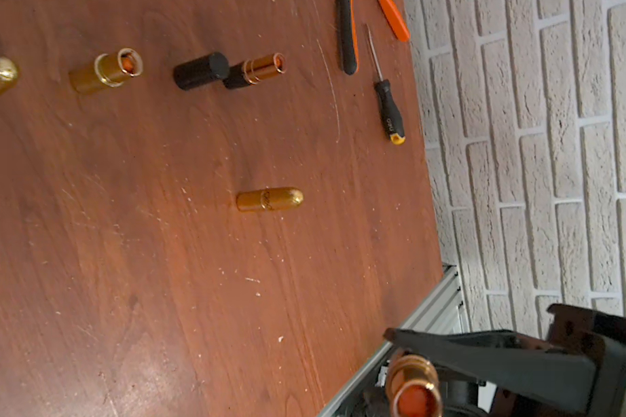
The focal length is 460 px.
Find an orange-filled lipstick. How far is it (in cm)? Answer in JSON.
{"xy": [414, 401], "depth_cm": 15.0}
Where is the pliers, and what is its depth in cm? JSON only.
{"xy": [343, 11], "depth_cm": 57.8}
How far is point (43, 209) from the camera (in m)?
0.299
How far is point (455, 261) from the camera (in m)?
0.889
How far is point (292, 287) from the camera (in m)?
0.496
